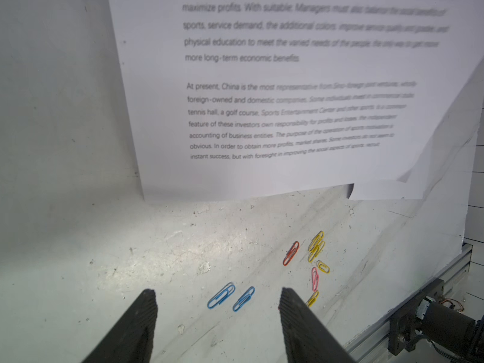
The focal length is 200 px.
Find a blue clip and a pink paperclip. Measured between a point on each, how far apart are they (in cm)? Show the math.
Blue clip: pixel (247, 295), depth ≈ 19.6 cm
Pink paperclip: pixel (314, 271), depth ≈ 23.9 cm
Difference in the image plane ≈ 8.6 cm
Depth difference = 23.9 - 19.6 = 4.3 cm
Distance = sqrt(difference in the image plane^2 + depth difference^2) = sqrt(8.6^2 + 4.3^2) = 9.6 cm
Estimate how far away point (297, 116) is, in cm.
12.2
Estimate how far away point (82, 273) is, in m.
0.13
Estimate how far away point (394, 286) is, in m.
0.35
